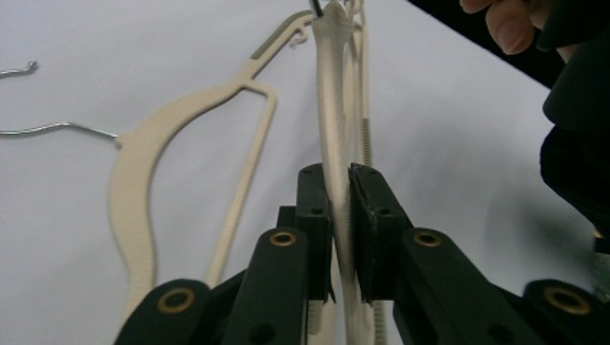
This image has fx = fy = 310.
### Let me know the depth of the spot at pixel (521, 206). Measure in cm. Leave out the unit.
23.3

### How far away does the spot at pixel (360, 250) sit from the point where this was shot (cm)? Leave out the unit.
8.6

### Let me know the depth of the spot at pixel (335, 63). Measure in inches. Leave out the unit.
3.7

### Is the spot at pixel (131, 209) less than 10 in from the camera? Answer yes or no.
yes

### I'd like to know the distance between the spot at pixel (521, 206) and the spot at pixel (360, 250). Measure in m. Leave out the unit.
0.209

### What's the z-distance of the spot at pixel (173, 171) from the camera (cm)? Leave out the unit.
17.1

